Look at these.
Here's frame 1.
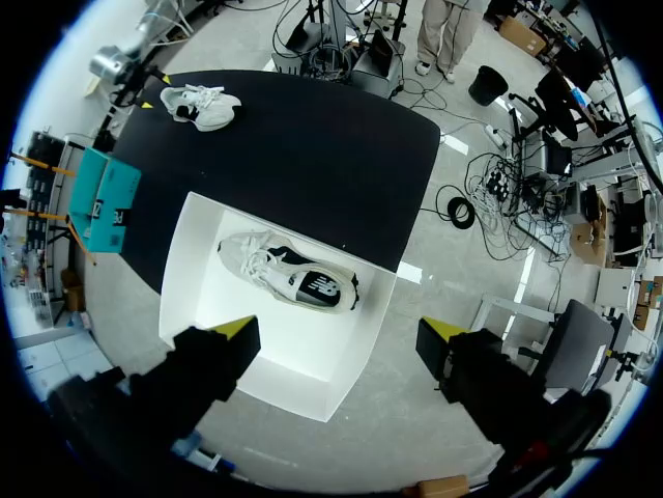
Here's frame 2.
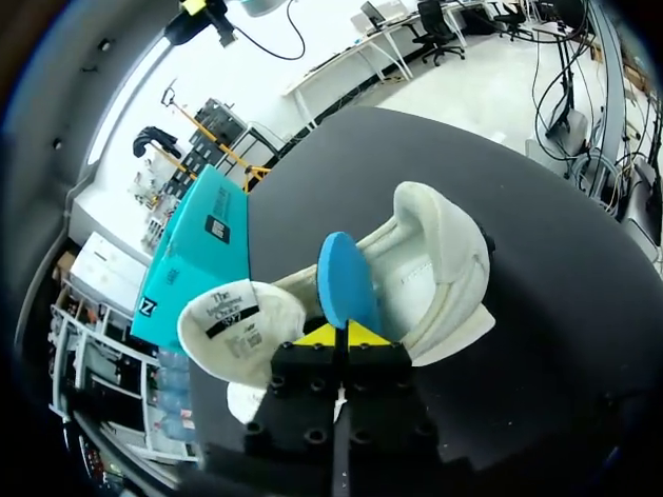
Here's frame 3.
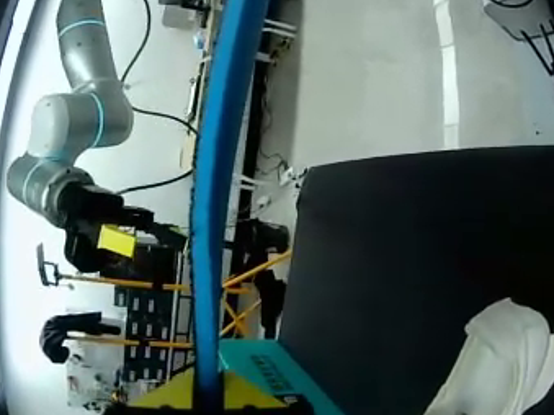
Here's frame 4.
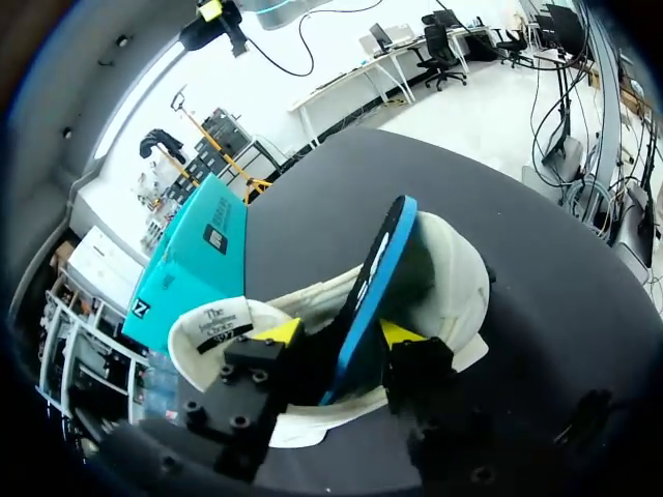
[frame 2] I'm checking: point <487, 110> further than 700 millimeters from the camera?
yes
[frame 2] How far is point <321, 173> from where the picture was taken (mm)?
I'd say 403 millimeters.
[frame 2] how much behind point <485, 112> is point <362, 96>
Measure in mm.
That's about 1427 millimeters.
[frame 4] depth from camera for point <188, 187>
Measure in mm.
Looks like 2263 millimeters.
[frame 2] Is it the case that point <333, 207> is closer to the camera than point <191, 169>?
yes
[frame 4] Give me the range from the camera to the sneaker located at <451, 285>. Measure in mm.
That's 91 millimeters.
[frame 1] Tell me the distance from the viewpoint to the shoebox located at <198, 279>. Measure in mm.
Maybe 429 millimeters.
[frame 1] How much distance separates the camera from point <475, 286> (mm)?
About 1174 millimeters.
